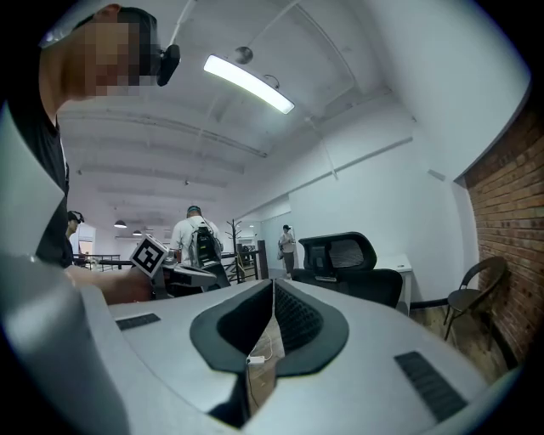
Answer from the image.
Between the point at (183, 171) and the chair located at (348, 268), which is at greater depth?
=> the point at (183, 171)
